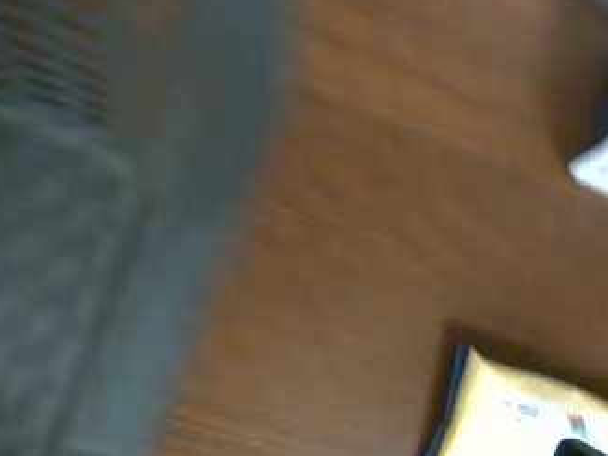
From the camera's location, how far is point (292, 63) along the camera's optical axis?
1.447 ft

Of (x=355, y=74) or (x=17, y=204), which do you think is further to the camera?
(x=355, y=74)

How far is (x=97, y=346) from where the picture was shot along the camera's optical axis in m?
0.37

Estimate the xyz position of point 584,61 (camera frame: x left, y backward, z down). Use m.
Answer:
(-0.215, -0.486, -0.127)

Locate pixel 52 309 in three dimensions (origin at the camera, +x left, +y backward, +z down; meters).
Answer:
(0.158, -0.364, 0.051)

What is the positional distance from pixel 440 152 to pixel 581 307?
6.31 inches

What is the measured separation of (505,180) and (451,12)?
13.2cm

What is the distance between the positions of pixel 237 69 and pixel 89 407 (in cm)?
25.3

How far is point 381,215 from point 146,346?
191 mm

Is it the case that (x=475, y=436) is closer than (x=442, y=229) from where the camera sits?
Yes

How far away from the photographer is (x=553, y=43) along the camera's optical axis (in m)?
0.48

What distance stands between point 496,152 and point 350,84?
0.12 meters

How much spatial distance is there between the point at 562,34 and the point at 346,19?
170 millimetres

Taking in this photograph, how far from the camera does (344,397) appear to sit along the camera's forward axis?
426 mm

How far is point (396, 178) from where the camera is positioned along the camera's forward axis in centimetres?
44.9

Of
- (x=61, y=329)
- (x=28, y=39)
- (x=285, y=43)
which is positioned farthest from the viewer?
(x=285, y=43)

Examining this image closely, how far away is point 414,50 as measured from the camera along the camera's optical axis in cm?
46.0

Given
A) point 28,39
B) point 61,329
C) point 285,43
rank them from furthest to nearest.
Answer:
point 285,43
point 28,39
point 61,329

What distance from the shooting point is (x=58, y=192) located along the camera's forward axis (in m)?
0.37

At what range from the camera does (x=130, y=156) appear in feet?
1.26

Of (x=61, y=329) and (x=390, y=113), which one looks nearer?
(x=61, y=329)

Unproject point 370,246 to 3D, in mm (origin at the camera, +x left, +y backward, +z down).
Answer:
(-47, -441, 14)

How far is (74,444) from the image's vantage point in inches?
14.46
